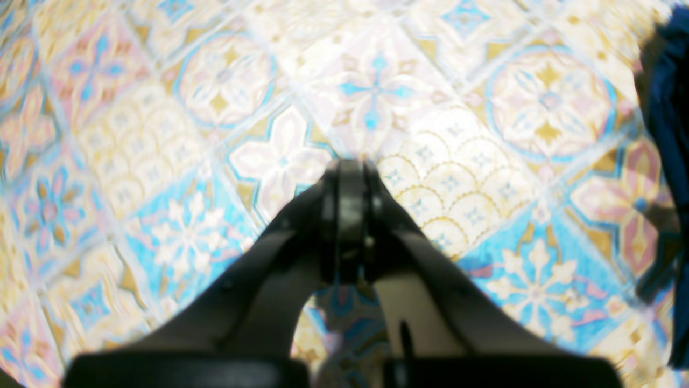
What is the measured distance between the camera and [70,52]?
0.264m

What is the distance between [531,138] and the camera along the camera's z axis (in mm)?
204

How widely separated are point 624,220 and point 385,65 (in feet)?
0.641

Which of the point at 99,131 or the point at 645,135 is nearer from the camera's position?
the point at 645,135

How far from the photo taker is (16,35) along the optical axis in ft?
0.905

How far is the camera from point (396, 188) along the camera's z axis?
0.209 metres

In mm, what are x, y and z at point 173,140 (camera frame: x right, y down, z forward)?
(-142, -46, 235)

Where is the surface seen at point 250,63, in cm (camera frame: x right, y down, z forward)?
(-8.1, -10.9, 23.9)

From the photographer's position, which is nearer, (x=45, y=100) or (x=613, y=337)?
(x=613, y=337)

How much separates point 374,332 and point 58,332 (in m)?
0.243

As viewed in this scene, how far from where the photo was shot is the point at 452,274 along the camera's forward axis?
69 millimetres

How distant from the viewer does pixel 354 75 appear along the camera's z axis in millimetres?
227

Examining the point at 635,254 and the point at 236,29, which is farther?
the point at 236,29

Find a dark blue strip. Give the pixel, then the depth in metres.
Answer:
(667, 107), 0.194 metres

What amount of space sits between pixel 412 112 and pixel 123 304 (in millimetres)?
260

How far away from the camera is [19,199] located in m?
0.246

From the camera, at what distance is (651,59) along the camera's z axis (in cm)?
20.3

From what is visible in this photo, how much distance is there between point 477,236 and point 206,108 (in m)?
0.227
